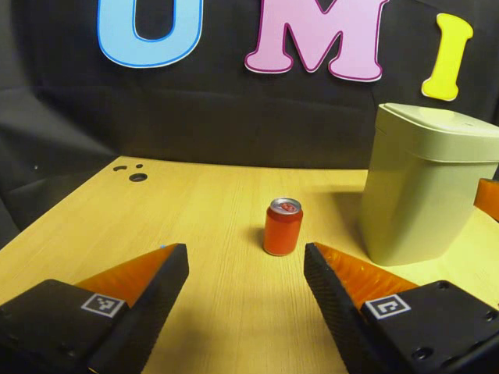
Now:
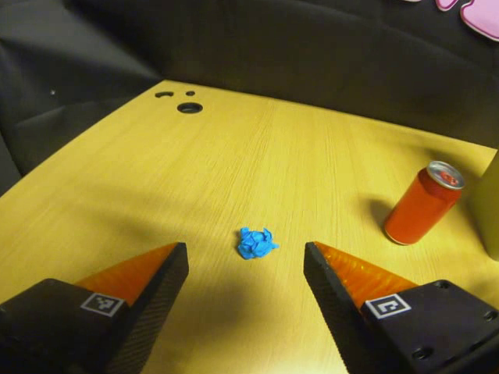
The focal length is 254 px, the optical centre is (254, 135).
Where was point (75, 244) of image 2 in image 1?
[70, 263]
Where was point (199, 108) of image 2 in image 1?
[145, 177]
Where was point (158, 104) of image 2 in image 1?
[115, 176]
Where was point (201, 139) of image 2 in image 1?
[145, 198]
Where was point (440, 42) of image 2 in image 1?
[316, 99]
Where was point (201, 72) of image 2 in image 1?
[146, 148]
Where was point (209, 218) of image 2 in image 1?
[146, 245]
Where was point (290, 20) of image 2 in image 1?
[196, 106]
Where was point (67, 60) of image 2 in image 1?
[45, 142]
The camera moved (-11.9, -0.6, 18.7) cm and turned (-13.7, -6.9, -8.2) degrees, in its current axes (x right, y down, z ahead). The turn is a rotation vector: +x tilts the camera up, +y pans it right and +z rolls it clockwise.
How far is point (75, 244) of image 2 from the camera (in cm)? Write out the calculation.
Match in image 1: (70, 263)
Lens distortion: too large to triangulate
Depth by eye ≈ 19.7 cm
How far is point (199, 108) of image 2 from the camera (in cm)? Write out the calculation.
Match in image 1: (145, 177)
Lens distortion: too large to triangulate
Depth by eye ≈ 50.9 cm
